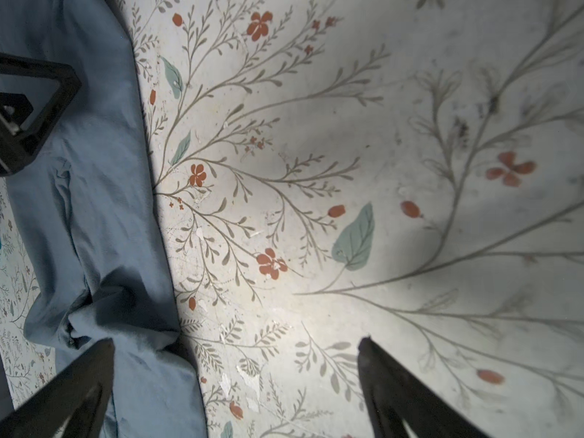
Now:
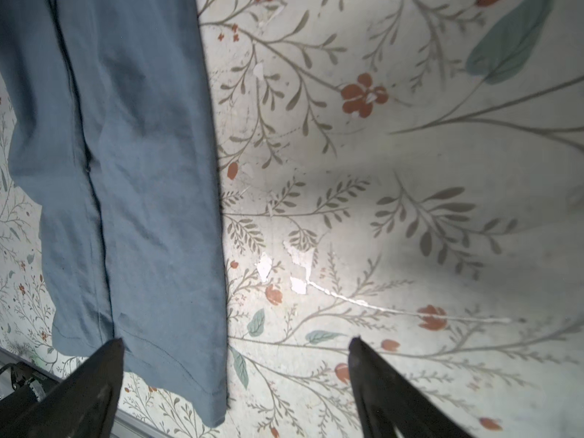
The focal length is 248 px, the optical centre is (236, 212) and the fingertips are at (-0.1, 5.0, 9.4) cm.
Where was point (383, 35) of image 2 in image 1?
[276, 224]
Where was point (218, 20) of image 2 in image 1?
[168, 193]
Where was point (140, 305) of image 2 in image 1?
[136, 413]
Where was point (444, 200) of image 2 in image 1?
[340, 351]
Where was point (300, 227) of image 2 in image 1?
[246, 356]
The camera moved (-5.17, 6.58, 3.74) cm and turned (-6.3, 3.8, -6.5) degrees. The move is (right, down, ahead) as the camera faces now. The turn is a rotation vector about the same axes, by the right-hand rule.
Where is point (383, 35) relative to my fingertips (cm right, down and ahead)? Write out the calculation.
Match in image 1: (276, 224)
Lens distortion: small
Without the rotation = (276, 224) rotated by (6.3, -3.8, 6.5) degrees = (259, 200)
Parallax in y = 200 − 35 = 165 px
Pixels from centre = 200 − 212 = -12 px
Depth = (focal length × move down − pixels from centre × move ahead) ÷ parallax = (248 × 6.58 − (-12) × 3.74) ÷ 165 = (1631.84 − (-44.88)) ÷ 165 = 1676.72 ÷ 165 = 10.2 cm
Right of the camera ≈ 6.1 cm
Down from the camera ≈ -6.9 cm
From the fingertips = (right, down, depth) − fingertips = (6.1, -6.9, 10.2) − (-0.1, 5.0, 9.4) = (6.2, -11.9, 0.8) cm
If I closed now, would that point be between the fingertips? no
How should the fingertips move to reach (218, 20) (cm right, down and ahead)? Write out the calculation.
Match in image 1: (168, 193)
Lens distortion: small, but non-square pixels can throw off triangulation
Estimated depth ≈ 14.7 cm
Right of the camera ≈ -1.1 cm
Down from the camera ≈ -10.7 cm
From the fingertips = (right, down, depth) − fingertips = (-1.1, -10.7, 14.7) − (-0.1, 5.0, 9.4) = (-1.0, -15.7, 5.3) cm
If I closed now, would that point be between the fingertips? no
